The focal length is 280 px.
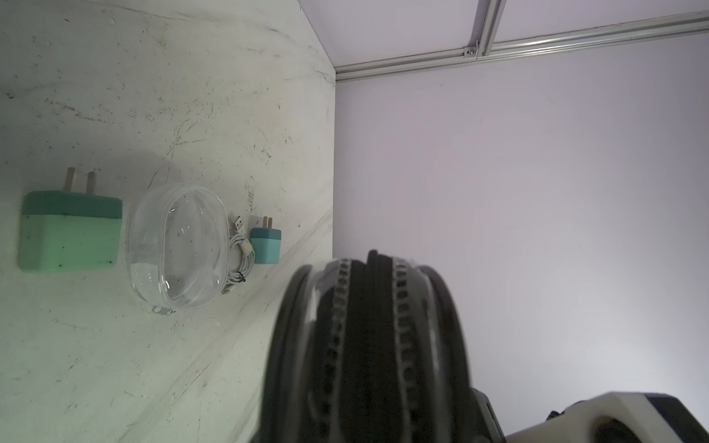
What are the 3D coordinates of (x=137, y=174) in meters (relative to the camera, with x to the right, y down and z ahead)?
(-0.183, -0.038, 0.245)

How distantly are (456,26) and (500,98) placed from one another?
198mm

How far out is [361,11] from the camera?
1.967 feet

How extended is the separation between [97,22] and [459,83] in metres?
0.725

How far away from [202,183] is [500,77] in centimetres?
72.8

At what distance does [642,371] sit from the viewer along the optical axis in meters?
0.594

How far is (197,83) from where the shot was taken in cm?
30.6

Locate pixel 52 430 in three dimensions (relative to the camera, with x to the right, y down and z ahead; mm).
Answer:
(-194, 125, 194)

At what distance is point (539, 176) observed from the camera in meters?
0.664

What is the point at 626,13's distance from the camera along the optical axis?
57.4 cm

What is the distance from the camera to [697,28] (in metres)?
0.577

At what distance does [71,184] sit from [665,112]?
0.994 metres

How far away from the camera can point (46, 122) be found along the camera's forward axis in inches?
7.33

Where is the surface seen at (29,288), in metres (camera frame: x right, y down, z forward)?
(-0.198, 0.038, 0.181)

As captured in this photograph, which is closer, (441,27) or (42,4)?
(42,4)

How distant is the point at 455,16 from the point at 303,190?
497 millimetres

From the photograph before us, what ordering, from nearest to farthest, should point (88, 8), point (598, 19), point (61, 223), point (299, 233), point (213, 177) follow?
point (61, 223) → point (88, 8) → point (213, 177) → point (299, 233) → point (598, 19)

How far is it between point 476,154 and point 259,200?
54.9 centimetres

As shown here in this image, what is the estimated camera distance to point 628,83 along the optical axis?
24.37 inches

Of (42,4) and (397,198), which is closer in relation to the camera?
(42,4)

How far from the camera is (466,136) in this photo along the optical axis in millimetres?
714

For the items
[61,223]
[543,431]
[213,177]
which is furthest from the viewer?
[213,177]

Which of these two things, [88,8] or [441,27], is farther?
[441,27]
